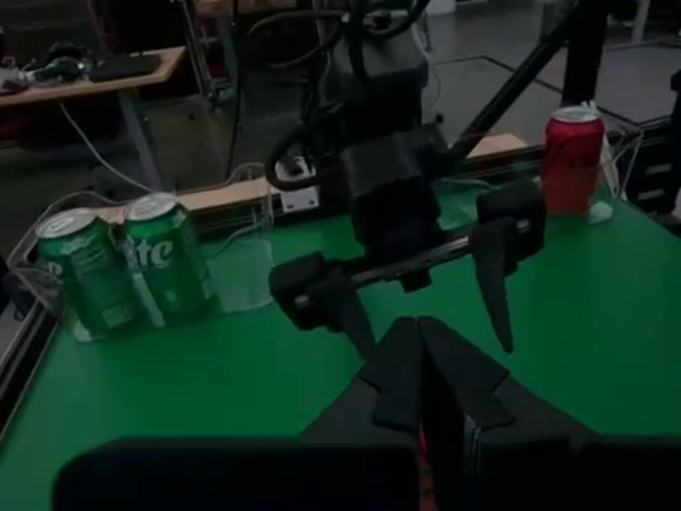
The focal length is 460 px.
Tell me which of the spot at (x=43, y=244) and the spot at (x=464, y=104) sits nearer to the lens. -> The spot at (x=43, y=244)
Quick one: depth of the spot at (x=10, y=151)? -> Approx. 355.9 centimeters
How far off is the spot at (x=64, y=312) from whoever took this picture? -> Approx. 54.0 centimeters
